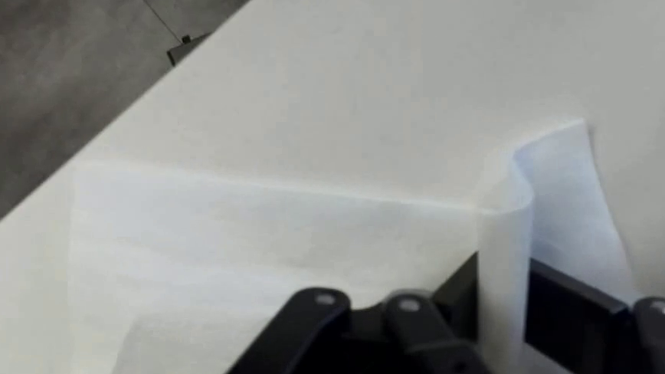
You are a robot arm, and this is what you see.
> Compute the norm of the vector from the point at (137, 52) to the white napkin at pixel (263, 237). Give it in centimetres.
104.2cm
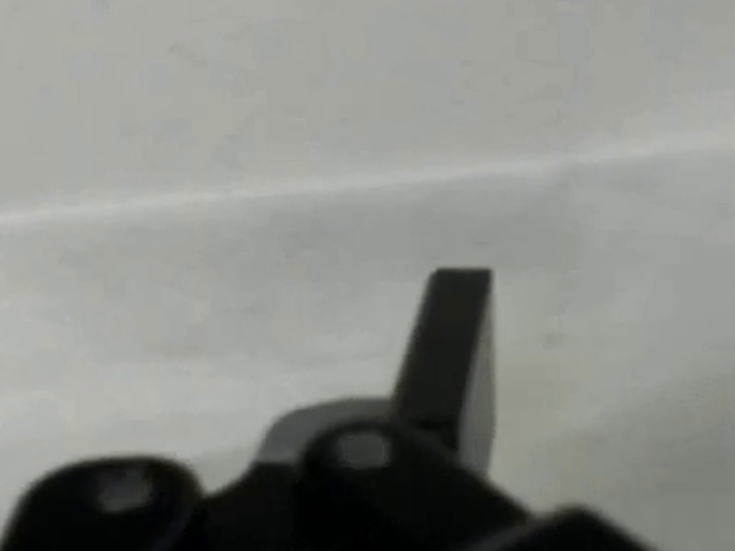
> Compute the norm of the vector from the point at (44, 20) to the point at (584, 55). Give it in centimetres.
8.4cm
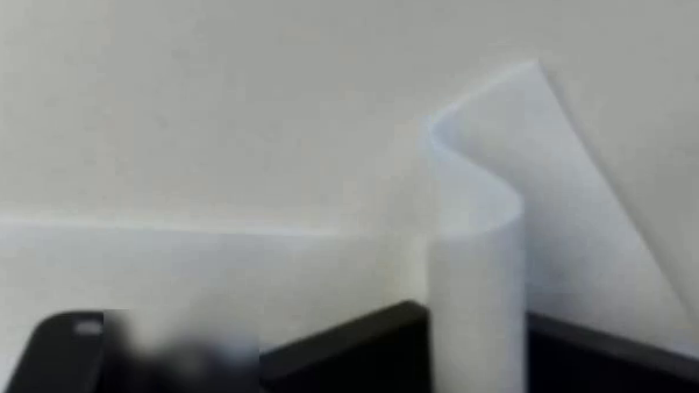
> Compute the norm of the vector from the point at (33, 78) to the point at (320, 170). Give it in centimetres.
5.6cm
